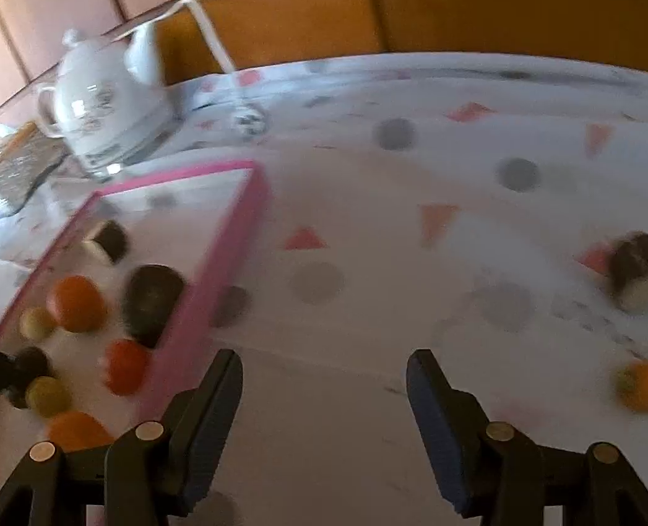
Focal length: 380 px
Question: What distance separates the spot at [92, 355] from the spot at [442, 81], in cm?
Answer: 38.4 cm

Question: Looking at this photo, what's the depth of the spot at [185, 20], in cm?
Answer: 41.7 cm

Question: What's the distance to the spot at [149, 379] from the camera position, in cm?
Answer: 15.0 cm

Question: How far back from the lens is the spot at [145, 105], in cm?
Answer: 39.2 cm

